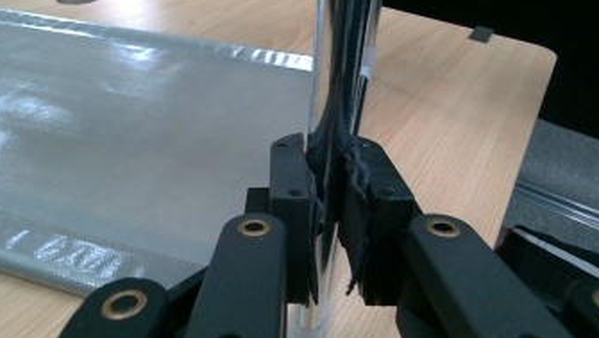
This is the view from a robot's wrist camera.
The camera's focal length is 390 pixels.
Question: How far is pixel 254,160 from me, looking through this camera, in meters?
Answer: 0.248 m

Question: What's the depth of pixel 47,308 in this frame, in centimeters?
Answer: 16.1 cm

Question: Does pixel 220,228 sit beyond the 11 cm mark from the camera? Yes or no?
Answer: yes

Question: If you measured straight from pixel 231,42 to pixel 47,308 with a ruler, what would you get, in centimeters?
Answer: 30.1 cm

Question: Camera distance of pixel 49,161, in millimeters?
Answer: 230 mm

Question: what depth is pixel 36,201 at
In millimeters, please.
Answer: 205 mm

